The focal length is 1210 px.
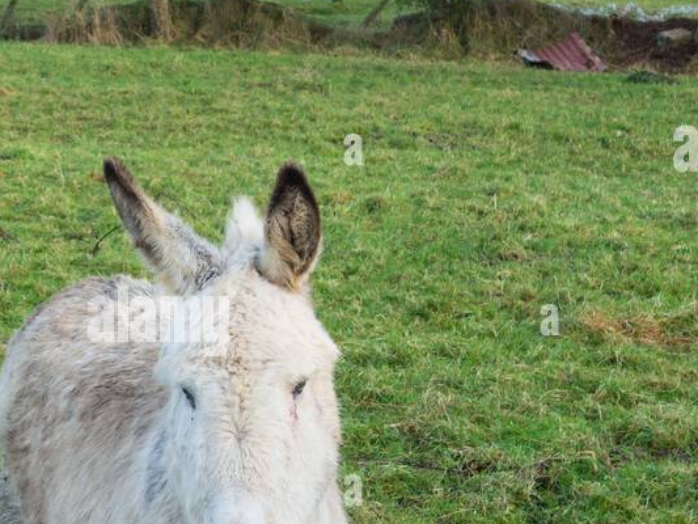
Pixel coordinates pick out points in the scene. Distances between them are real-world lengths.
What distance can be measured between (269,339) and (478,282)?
22.8ft

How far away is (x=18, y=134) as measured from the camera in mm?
14521

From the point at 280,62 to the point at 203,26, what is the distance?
3670mm

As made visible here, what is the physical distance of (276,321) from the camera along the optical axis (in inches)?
128

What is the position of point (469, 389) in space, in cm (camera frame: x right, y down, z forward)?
(77, 84, 800)

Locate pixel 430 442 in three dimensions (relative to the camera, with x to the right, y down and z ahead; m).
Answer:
(0.48, 1.07, 7.27)

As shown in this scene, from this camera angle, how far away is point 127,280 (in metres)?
5.07

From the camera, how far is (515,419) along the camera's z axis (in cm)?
757

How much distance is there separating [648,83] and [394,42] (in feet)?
17.8

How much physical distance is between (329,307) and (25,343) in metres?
4.74

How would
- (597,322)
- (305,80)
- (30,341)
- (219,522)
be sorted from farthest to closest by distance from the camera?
(305,80), (597,322), (30,341), (219,522)

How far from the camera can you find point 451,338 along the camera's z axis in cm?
883

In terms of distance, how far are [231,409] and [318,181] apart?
9.88 metres

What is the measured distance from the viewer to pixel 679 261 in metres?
10.7

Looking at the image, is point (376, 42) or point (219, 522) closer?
point (219, 522)

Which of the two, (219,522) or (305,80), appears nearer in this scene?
(219,522)

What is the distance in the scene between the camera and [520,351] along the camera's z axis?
870cm

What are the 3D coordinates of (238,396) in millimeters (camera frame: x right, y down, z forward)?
(-276, 338, 3034)

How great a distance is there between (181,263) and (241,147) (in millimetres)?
11161

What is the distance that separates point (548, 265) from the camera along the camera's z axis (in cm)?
1052

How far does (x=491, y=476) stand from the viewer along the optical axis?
22.4 ft

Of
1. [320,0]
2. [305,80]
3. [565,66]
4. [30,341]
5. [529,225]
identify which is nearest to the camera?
[30,341]
